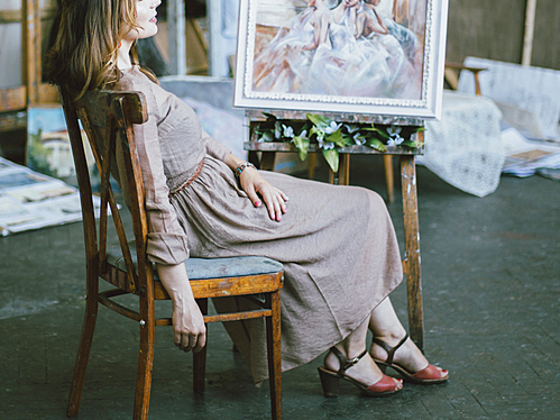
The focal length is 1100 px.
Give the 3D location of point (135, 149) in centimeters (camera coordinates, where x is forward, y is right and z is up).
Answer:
(254, -34, 14)

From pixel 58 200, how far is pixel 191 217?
2596 mm

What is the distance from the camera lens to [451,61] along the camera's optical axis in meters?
7.36

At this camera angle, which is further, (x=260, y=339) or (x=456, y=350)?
(x=456, y=350)

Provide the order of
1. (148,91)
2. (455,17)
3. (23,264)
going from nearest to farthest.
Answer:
(148,91), (23,264), (455,17)

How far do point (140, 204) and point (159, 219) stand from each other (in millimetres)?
58

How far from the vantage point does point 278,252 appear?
2.84 meters

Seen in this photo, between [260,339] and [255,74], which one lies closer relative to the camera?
[260,339]

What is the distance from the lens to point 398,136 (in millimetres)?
3492

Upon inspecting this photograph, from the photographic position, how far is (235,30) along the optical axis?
271 inches

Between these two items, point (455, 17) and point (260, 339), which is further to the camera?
point (455, 17)

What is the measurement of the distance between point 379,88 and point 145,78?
38.1 inches

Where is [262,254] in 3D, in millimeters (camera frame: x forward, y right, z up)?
(2825, -47, -113)

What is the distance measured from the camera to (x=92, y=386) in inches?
125

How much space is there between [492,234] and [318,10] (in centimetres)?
186

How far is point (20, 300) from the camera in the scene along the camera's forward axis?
394 centimetres

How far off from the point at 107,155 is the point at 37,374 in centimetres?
94

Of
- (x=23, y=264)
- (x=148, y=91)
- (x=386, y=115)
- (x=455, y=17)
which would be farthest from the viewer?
(x=455, y=17)

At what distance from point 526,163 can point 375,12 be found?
3032mm

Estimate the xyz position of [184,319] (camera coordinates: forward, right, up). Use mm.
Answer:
(2628, -228, -261)

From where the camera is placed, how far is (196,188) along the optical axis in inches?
110

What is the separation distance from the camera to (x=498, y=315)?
12.7 feet

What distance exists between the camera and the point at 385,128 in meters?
3.51
